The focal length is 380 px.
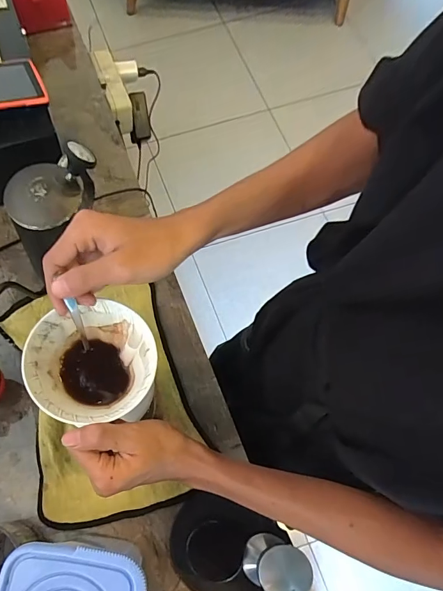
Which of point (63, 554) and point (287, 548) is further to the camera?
point (287, 548)

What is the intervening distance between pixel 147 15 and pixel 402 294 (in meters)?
2.492

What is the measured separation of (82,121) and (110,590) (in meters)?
0.692

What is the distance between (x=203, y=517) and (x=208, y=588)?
0.246 feet

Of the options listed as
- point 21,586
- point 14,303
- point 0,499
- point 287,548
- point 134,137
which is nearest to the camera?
point 21,586

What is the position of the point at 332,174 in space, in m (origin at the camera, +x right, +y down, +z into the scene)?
(0.090, -0.095, 0.386)

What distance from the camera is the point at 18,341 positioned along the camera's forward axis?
47.7 centimetres

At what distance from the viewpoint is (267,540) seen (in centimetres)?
39.5

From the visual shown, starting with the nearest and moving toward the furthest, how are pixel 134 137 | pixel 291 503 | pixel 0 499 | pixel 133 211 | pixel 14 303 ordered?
pixel 291 503 < pixel 0 499 < pixel 14 303 < pixel 133 211 < pixel 134 137

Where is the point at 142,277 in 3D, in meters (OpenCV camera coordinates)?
(-0.065, -0.011, 0.313)

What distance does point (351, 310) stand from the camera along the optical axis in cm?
34.1

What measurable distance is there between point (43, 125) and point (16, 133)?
0.119ft

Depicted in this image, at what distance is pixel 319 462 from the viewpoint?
38.8 cm

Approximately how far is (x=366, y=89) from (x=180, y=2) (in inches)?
93.84

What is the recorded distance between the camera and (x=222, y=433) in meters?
0.469

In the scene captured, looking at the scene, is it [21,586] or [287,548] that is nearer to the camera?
[21,586]

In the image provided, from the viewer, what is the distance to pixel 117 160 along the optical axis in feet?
2.202

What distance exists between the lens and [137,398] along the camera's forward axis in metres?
0.304

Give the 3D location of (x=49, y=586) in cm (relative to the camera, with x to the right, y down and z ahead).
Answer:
(-12.0, 20.5, 21.7)

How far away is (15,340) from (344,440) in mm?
413

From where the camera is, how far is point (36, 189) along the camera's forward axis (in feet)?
1.463

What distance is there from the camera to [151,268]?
1.036ft

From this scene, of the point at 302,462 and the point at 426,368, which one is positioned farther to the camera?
the point at 302,462
